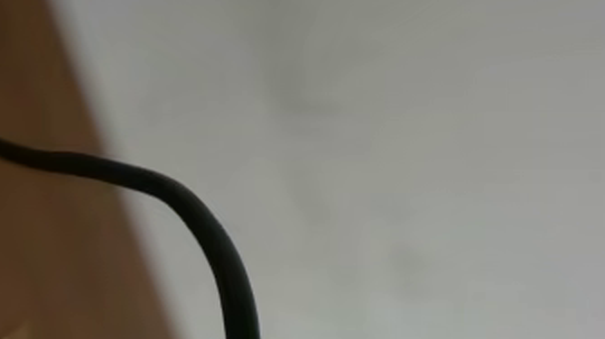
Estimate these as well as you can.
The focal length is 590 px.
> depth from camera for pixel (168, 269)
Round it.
0.41 m.
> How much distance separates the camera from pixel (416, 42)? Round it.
0.30 m.
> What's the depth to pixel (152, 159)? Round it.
0.37 m.
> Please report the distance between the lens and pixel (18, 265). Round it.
0.29 m.
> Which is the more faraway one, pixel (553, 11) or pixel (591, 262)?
Pixel (591, 262).
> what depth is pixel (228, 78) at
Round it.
0.34 m.
